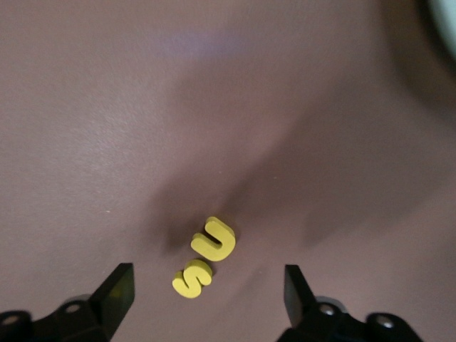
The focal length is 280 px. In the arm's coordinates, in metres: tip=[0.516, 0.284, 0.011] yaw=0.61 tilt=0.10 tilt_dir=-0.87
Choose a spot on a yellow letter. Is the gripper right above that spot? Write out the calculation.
Yellow letter: at (212, 251)
Going straight down, the gripper lands at: (212, 261)
Gap right in the image: about 0.000 m
Gap up in the image: about 0.007 m
Image right, in the arm's axes = (cos(yaw), sin(yaw)) = (cos(0.61), sin(0.61)) = (0.820, 0.573)
Image up, in the arm's axes = (-sin(yaw), cos(yaw)) = (-0.573, 0.820)
Move = gap right * image right + gap up * image up = 0.000 * (0.820, 0.573) + 0.007 * (-0.573, 0.820) = (-0.004, 0.006) m
New position = tip + move = (0.516, 0.284) + (-0.004, 0.006) = (0.512, 0.290) m
Distance to move = sqrt((-0.004)^2 + 0.006^2) = 0.007 m
Lined up (within 0.02 m)? 0.007 < 0.02, so yes
